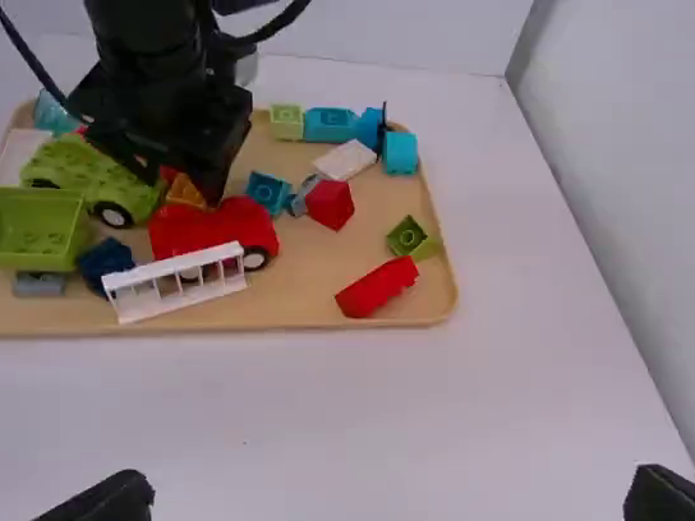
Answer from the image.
Query: To put the red car at the image centre by sliding the object itself, should it move left or right? Answer in JSON.
Result: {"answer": "right"}
Query: To bring the red car to the middle of the view, should the image content be dragged right or left? Answer in JSON.
Result: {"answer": "right"}
Query: Sharing only one half of the picture, left or right, which half would mostly leave out the green box at 31,231? Answer in JSON.
Result: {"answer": "right"}
